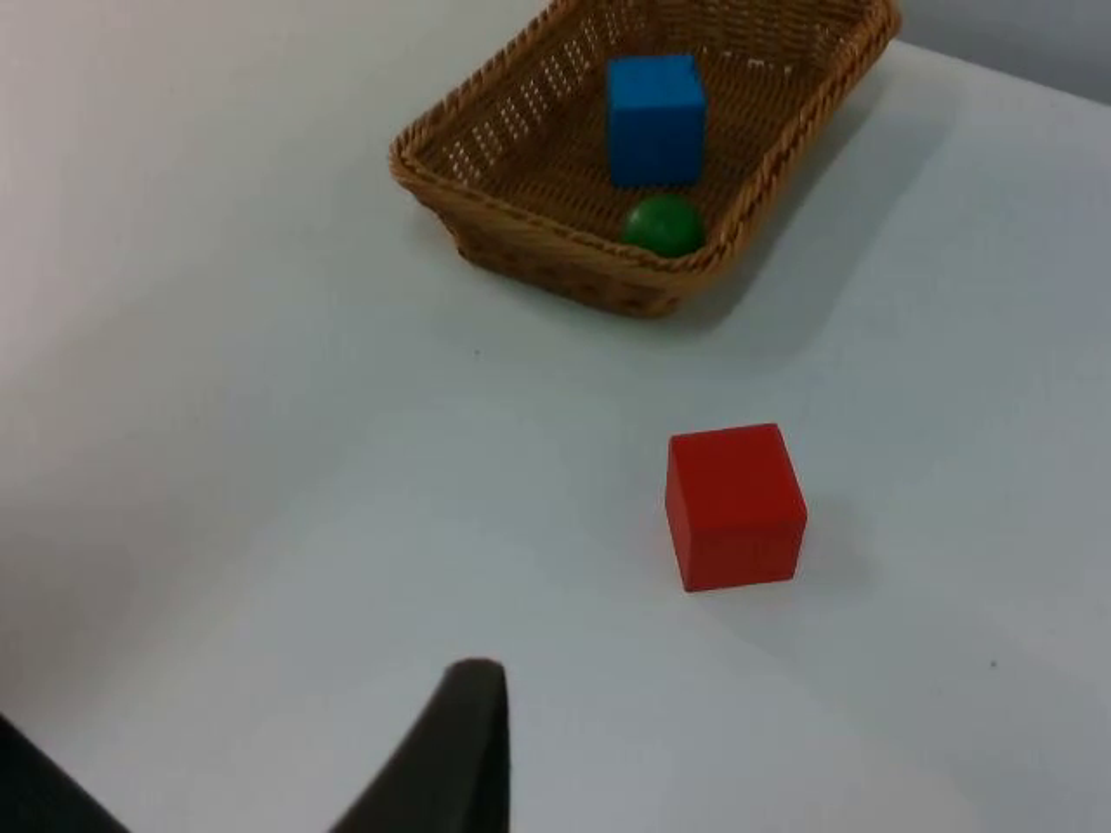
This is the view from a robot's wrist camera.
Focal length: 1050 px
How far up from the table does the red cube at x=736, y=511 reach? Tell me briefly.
Its top is 2.0 inches up.

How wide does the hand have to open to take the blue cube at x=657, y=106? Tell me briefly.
I'd put it at 2.1 inches.

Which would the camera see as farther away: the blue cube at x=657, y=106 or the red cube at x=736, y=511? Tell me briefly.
The blue cube is the more distant one.

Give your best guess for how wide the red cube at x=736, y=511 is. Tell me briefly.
I'd estimate 2.3 inches.

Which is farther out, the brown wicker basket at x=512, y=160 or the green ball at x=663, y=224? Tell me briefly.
The brown wicker basket is the more distant one.

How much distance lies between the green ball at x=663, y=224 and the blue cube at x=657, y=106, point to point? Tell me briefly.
That's roughly 3.1 inches.

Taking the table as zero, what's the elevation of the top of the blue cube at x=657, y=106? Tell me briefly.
It reaches 2.9 inches.

